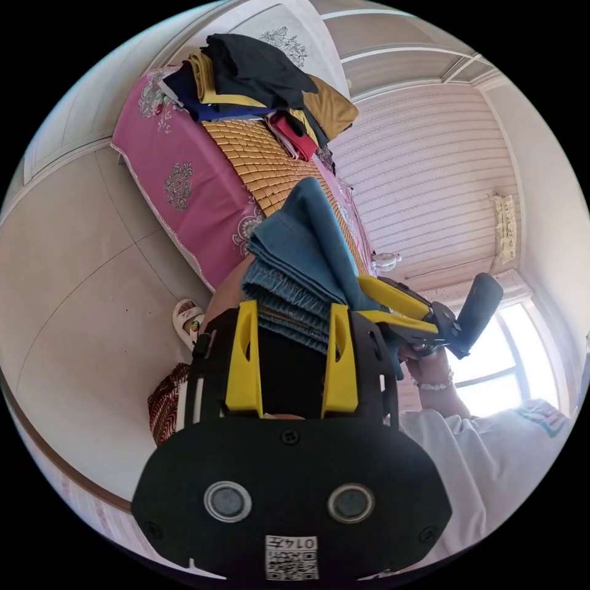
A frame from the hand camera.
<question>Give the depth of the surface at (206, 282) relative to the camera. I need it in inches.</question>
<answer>The camera is 25.0in from the surface at (206, 282).</answer>
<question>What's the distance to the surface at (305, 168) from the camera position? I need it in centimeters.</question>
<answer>Roughly 77.3cm from the viewpoint.</answer>
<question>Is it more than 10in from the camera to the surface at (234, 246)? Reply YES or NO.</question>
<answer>YES</answer>
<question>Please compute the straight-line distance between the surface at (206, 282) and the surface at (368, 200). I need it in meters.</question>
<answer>Roughly 2.541m.</answer>
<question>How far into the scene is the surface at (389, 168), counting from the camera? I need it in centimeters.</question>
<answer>Close to 175.7cm.</answer>
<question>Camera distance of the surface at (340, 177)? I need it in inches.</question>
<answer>Looks like 72.4in.</answer>
